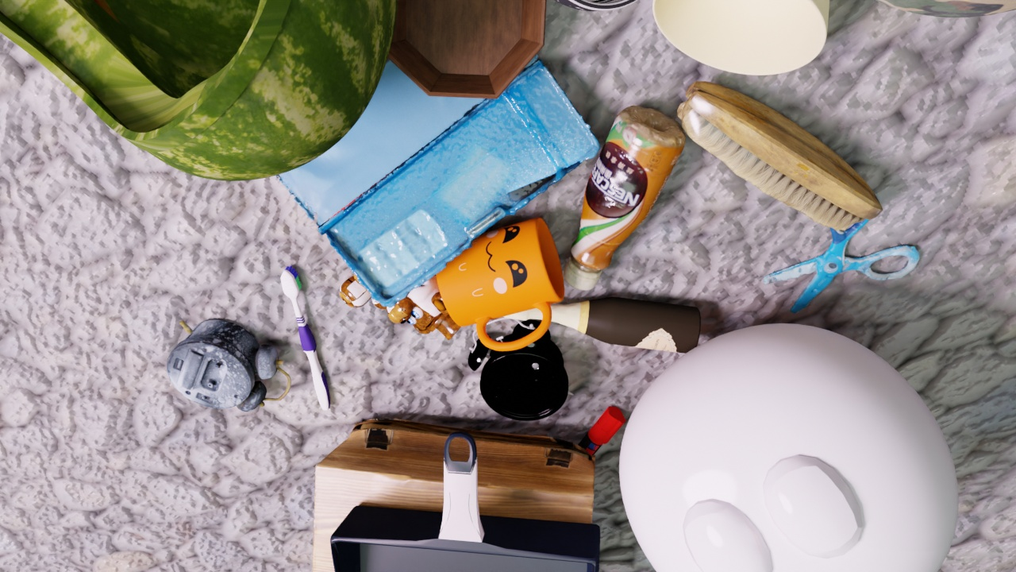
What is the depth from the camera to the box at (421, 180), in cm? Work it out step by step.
Edge pixels: (323, 234), (546, 68)
Physical size across the view ≈ 22.7 cm
Apparent size = √((546 − 323)² + (234 − 68)²) = 278 px
Focal length ≈ 730 px
Depth = focal length × physical size / apparent size = 730 × 22.7 / 278 = 59.6 cm
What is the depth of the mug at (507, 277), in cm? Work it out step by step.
Edge pixels: (446, 309), (562, 271)
Physical size across the view ≈ 10.9 cm
Apparent size = √((562 − 446)² + (309 − 271)²) = 122 px
Depth = focal length × physical size / apparent size = 730 × 10.9 / 122 = 65.2 cm
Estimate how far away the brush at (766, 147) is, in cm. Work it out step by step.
Edge pixels: (686, 92), (877, 216)
Physical size across the view ≈ 18.3 cm
Apparent size = √((877 − 686)² + (216 − 92)²) = 228 px
Depth = focal length × physical size / apparent size = 730 × 18.3 / 228 = 58.6 cm
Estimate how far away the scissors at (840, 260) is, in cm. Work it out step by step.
Edge pixels: (763, 280), (919, 253)
Physical size across the view ≈ 14.3 cm
Apparent size = √((919 − 763)² + (280 − 253)²) = 158 px
Depth = focal length × physical size / apparent size = 730 × 14.3 / 158 = 66.1 cm
